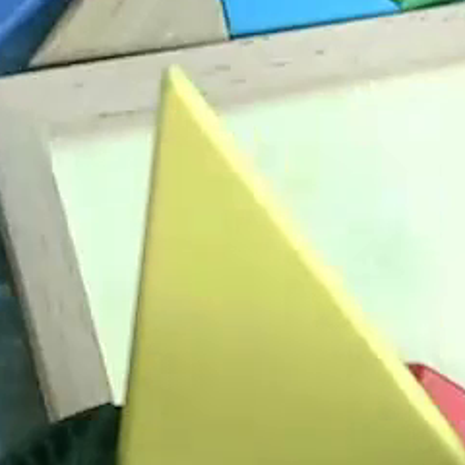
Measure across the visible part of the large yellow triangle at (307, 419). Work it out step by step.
Real size ≈ 3.9 cm
Edge pixels: (127, 398), (460, 438)
Size in the image = √((460 − 127)² + (438 − 398)²) = 335 px
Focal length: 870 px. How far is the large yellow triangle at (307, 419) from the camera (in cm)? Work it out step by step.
Distance from the camera = focal length × real size ÷ size in the image = 870 × 3.9 ÷ 335 = 10.1 cm
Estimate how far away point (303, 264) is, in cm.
9.4
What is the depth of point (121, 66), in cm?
13.9
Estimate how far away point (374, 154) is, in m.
0.160
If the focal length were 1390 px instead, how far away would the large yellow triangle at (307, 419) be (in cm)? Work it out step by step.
Distance from the camera = focal length × real size ÷ size in the image = 1390 × 3.9 ÷ 335 = 16.2 cm
